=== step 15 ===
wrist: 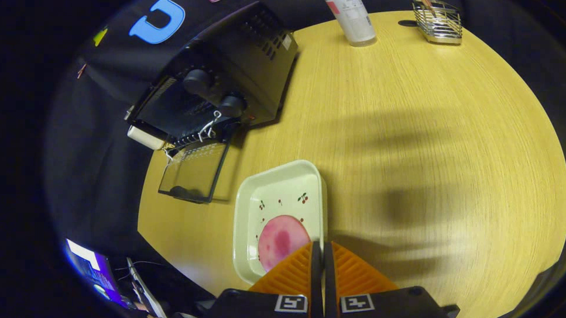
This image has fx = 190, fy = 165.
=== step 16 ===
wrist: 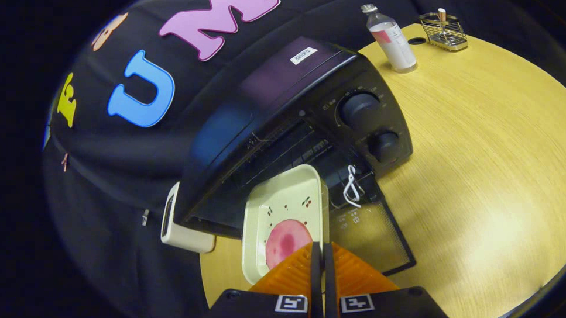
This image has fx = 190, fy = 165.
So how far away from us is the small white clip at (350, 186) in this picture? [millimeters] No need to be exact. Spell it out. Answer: Two hundred twenty-eight millimetres
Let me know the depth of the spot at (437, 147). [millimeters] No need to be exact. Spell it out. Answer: Two hundred eleven millimetres
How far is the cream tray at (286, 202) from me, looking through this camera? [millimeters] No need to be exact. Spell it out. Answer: Two hundred eight millimetres
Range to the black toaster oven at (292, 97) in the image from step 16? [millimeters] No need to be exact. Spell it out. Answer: One hundred forty-six millimetres
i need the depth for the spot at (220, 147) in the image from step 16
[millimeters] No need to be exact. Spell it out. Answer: Two hundred eight millimetres
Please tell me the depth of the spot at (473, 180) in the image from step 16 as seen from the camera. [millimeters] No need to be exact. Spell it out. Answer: One hundred fifty millimetres
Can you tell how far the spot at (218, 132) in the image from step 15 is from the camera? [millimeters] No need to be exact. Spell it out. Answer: Three hundred eleven millimetres
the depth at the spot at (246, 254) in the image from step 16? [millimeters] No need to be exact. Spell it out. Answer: One hundred ninety-eight millimetres
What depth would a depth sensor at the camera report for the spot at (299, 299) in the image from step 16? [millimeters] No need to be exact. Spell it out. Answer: Fifty-nine millimetres
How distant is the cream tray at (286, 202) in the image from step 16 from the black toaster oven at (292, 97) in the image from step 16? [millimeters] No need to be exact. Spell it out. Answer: One hundred twenty-eight millimetres
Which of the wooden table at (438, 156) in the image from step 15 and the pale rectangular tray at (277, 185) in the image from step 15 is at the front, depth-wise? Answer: The wooden table
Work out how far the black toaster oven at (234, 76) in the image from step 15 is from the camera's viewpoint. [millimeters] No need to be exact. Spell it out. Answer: Two hundred seventeen millimetres
